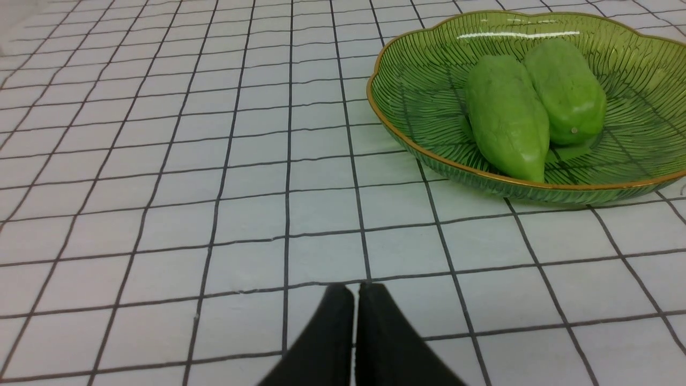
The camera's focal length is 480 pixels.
Input: camera to the spot at pixel x=344, y=37 distance pls
Output: Roughly 51.5 cm.
Input: Is the gap between the camera and the spot at pixel x=189, y=355 smaller than 10 cm? (yes/no)
Output: No.
Input: Taking 58 cm as the threshold, is the spot at pixel x=478, y=321 beyond it from the camera? (yes/no)
Output: No.
Input: Could you check if the spot at pixel x=226, y=297 is closer to the camera than 21 cm? (yes/no)
Output: No.
Input: How far away does the spot at pixel x=262, y=292 sit from the point where this was shot?
Output: Roughly 27.1 cm.
Input: From the camera, how far is the spot at pixel x=627, y=369?
Output: Roughly 22.6 cm.
Input: How far is it from the spot at pixel x=344, y=37 over to the spot at pixel x=176, y=331?
Output: Roughly 36.5 cm.
